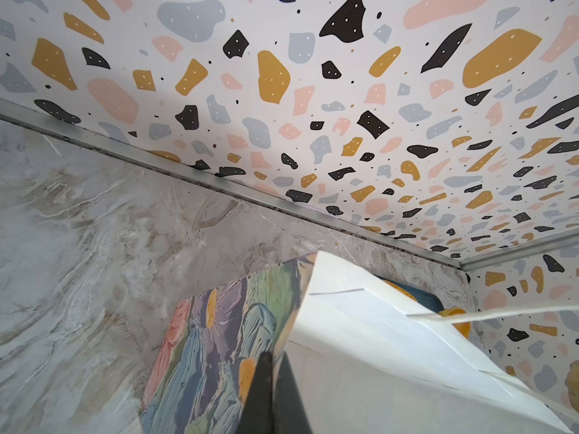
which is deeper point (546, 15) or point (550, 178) point (550, 178)
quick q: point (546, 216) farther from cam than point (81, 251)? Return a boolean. True
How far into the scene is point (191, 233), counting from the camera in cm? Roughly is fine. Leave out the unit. 35
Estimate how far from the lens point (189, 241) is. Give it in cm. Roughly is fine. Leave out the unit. 35
